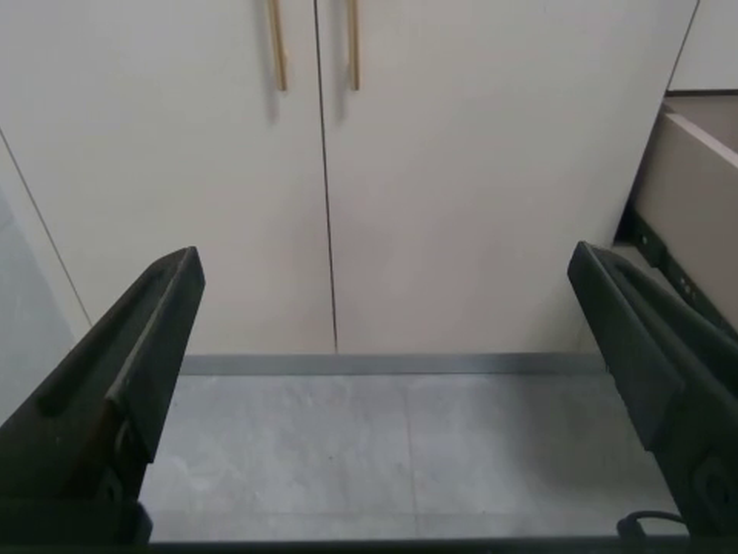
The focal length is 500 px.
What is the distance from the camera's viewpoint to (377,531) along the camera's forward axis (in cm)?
74.1

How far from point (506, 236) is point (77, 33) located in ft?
1.890

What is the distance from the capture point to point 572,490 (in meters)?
0.803

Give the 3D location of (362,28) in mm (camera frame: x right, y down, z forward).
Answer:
(-8, -265, 534)

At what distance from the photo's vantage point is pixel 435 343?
0.850 metres

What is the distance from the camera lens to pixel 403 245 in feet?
2.352

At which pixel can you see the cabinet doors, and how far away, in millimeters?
(323, 154), 624 millimeters

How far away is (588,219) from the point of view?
0.702 metres

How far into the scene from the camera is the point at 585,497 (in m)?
0.796

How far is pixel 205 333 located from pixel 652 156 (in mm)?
699

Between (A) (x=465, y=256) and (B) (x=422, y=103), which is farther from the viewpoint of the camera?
(A) (x=465, y=256)

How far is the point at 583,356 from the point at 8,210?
95.4 cm

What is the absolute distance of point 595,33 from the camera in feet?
1.804

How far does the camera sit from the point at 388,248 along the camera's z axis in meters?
0.720

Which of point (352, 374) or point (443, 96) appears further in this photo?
point (352, 374)

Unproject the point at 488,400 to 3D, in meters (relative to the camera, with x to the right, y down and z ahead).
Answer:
(0.215, 0.226, 0.920)

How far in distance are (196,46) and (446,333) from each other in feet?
1.814

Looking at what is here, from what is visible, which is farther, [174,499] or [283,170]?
[174,499]
